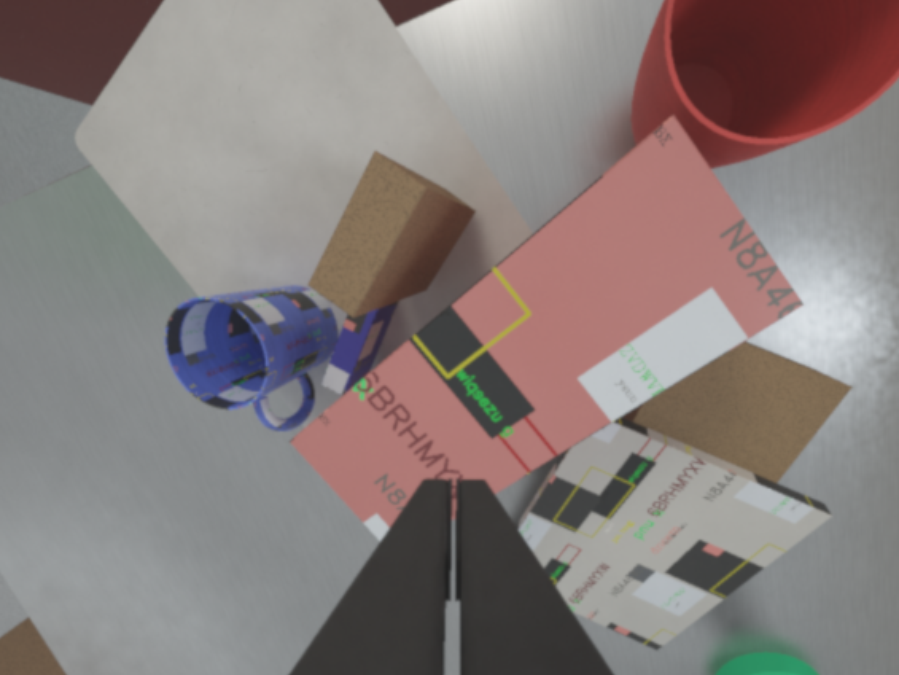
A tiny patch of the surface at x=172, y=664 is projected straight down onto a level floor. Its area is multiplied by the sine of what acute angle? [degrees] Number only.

90

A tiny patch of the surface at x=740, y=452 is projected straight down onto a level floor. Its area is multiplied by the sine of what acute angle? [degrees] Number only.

90

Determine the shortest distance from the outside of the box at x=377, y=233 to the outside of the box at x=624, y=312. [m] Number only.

0.025

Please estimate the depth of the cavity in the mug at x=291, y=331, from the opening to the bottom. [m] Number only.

0.091

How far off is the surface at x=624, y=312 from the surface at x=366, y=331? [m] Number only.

0.183

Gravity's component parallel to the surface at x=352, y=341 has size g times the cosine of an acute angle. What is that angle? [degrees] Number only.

90

